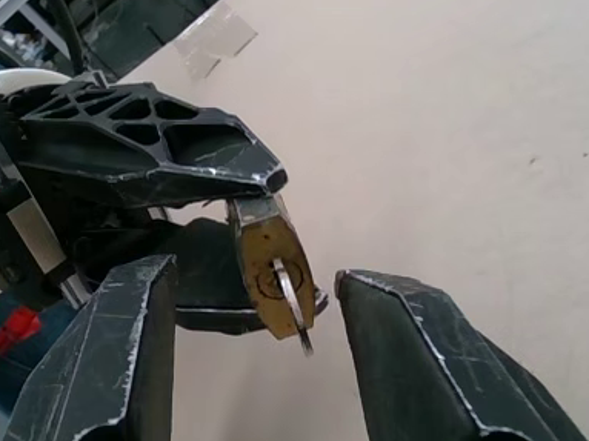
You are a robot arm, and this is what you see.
what depth is the surface at <529, 22> at
Report lengths in inches. Round it. -> 12 inches
what depth is the surface at <257, 437> at
Report lengths in inches. Round it. -> 9 inches
what depth is the surface at <368, 182> at
Report lengths in inches. Round it. -> 11 inches
what depth is the surface at <579, 285> at
Report lengths in inches. Round it. -> 8 inches
